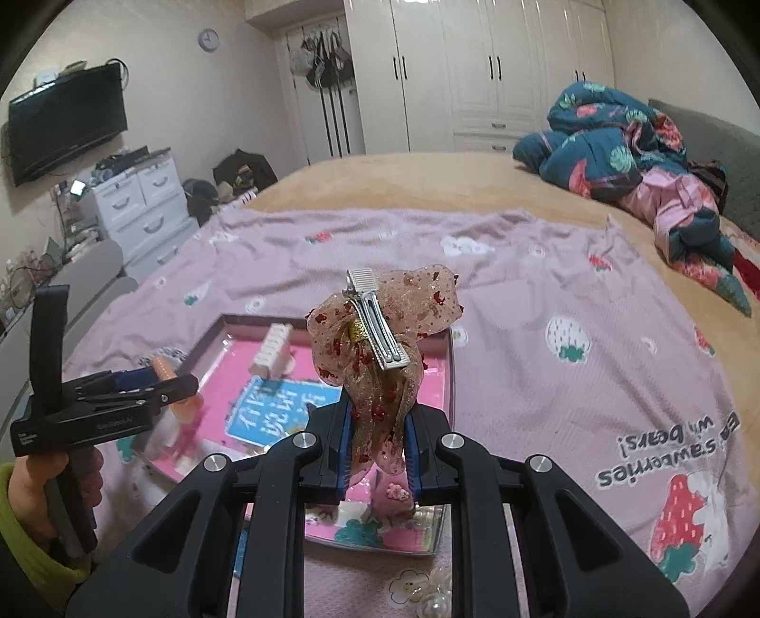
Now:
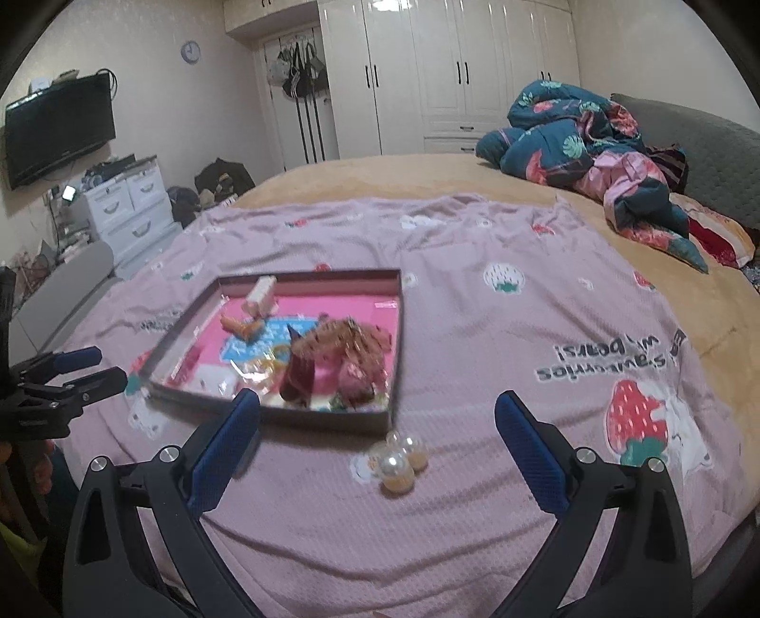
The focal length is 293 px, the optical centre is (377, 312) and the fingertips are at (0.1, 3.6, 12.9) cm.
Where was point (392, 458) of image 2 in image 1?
[434, 603]
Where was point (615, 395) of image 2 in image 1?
[668, 500]
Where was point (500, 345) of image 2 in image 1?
[564, 441]
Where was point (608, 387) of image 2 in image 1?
[662, 488]
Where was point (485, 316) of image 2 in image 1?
[549, 400]
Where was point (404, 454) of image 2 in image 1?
[448, 596]
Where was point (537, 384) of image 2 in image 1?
[597, 493]
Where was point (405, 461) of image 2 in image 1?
[449, 603]
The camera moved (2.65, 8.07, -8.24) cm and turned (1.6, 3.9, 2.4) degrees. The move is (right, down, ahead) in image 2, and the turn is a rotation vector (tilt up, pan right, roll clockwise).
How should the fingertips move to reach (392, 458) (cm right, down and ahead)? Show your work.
Same point in image 1: (434, 603)
Lens distortion: too large to triangulate
Depth ≈ 19.2 cm
Right of the camera ≈ 1.0 cm
Down from the camera ≈ 10.5 cm
From the fingertips = (right, down, depth) − fingertips = (1.0, 10.5, 19.2) − (0.1, 3.6, 12.9) = (0.9, 6.9, 6.3) cm
Is that point where the fingertips would close? no
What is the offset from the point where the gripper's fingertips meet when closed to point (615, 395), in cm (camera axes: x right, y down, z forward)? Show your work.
Same point in image 1: (668, 500)
Lens distortion: too large to triangulate
Depth ≈ 21.4 cm
Right of the camera ≈ 24.3 cm
Down from the camera ≈ 8.5 cm
From the fingertips = (right, down, depth) − fingertips = (24.3, 8.5, 21.4) − (0.1, 3.6, 12.9) = (24.2, 4.9, 8.5) cm
Is that point where the fingertips would close? no
